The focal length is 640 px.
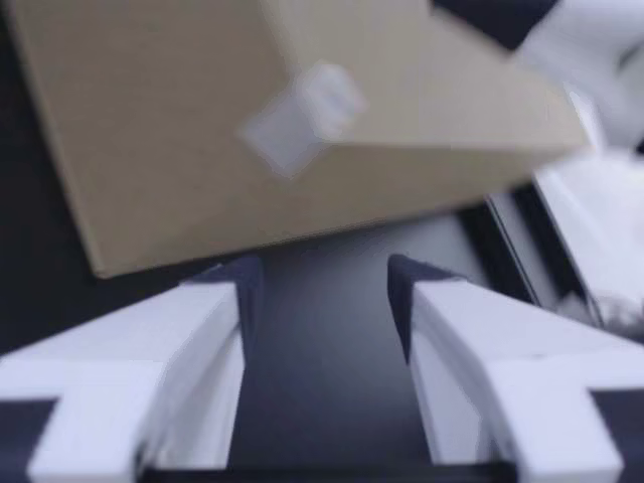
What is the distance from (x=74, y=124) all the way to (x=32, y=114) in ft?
0.077

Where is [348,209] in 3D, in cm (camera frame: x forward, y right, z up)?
(34.8, 0.4, 1.5)

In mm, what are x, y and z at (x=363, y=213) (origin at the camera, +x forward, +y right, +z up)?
(388, 13, 15)

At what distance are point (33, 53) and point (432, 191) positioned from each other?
0.238 meters

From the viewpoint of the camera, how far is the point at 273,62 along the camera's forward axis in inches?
8.15

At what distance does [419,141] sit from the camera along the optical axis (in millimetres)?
259

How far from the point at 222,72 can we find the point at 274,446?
17.4 cm

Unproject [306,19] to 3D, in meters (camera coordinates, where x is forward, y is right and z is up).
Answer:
(0.221, -0.012, 0.075)

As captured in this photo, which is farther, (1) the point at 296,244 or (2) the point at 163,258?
(1) the point at 296,244

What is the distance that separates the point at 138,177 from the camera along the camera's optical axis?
24.6 cm

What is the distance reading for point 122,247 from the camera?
0.842ft

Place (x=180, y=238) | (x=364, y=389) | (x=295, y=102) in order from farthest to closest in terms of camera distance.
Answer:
(x=364, y=389)
(x=180, y=238)
(x=295, y=102)

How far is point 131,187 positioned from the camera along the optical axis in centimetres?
24.9

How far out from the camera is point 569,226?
2.625 ft

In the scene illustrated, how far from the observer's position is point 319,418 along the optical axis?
0.330 metres

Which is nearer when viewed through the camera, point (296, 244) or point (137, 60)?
point (137, 60)

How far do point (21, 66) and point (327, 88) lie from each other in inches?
5.71

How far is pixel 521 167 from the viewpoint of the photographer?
1.519 ft

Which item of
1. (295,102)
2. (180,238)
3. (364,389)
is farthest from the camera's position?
(364,389)

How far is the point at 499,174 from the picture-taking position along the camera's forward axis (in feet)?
1.466

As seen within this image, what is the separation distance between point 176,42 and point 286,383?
174 mm

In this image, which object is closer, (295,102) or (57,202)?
(295,102)

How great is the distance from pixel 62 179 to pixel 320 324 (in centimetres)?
15.8
